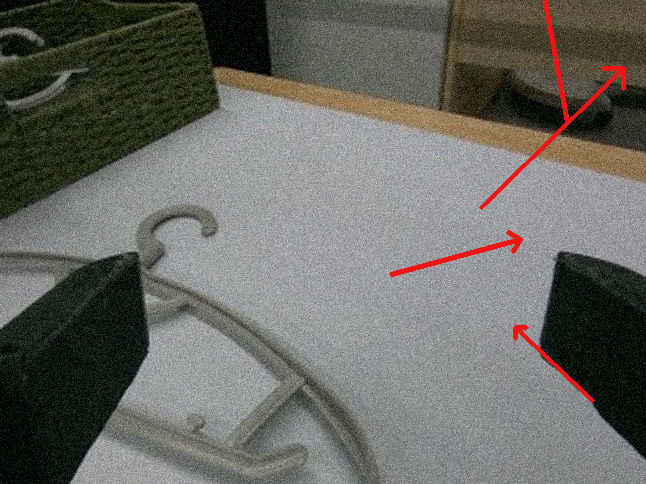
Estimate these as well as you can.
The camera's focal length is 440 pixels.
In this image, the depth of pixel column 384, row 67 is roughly 60.6 inches.
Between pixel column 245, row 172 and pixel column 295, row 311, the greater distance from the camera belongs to pixel column 245, row 172.
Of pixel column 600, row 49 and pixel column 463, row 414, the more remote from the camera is pixel column 600, row 49.
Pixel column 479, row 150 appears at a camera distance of 16.8 inches.
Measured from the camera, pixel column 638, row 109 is 67.7 inches away.
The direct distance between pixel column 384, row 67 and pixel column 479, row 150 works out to 48.4 inches.
